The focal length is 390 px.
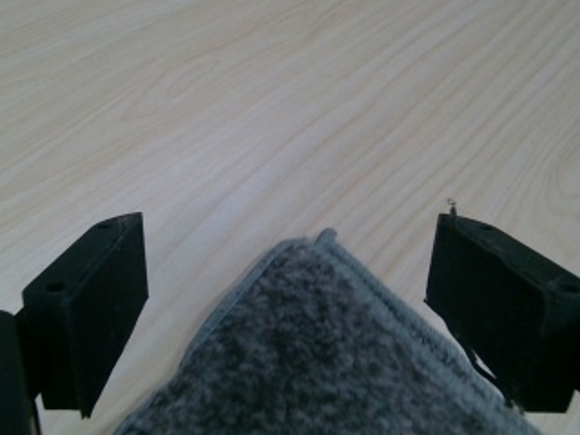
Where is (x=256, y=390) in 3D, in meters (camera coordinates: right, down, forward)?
(-0.012, 0.063, 0.142)

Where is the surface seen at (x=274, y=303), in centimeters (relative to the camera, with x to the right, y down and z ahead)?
(-0.6, 3.4, 15.6)

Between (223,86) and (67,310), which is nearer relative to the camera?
(67,310)

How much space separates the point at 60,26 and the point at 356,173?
0.187 m

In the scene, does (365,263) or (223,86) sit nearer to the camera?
(365,263)

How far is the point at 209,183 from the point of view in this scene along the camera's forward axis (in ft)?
0.589

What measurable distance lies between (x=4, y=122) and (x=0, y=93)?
0.020 meters

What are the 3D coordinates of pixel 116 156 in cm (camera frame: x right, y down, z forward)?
(-8.2, -2.9, 18.0)

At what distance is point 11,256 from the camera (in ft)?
0.498

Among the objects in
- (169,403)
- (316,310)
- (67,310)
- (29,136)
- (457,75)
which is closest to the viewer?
(67,310)

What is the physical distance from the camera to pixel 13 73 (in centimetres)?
19.4

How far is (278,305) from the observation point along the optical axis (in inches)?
6.15

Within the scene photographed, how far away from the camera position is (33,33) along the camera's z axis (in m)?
0.209

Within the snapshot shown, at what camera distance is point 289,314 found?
15.5 cm

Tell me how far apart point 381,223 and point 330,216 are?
23 mm

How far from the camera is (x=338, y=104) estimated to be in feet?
0.695

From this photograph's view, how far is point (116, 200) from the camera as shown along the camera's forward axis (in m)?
0.169

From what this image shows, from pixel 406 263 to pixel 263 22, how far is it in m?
0.163

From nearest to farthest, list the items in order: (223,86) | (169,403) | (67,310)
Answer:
(67,310) < (169,403) < (223,86)

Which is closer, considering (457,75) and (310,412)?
(310,412)

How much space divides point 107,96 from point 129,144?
0.110ft

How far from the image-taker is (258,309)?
15.5 centimetres

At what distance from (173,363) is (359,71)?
0.179 meters
